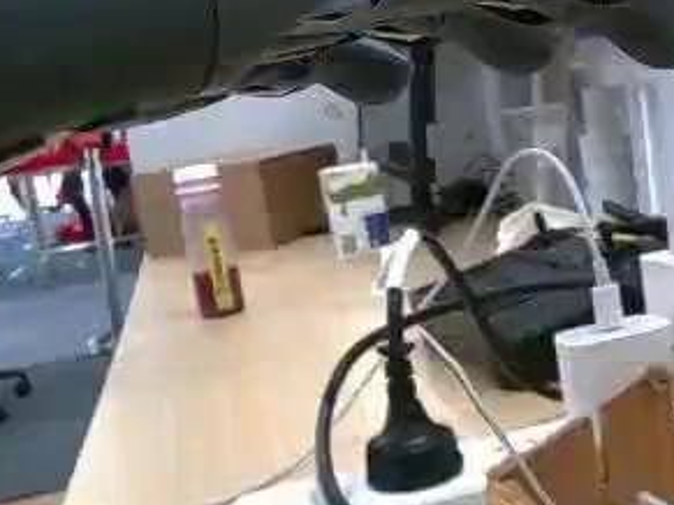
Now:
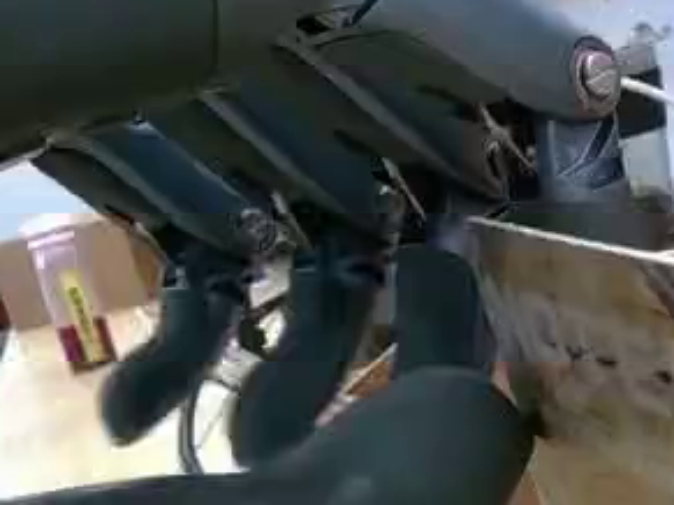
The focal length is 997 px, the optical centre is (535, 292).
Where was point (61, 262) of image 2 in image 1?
[203, 211]
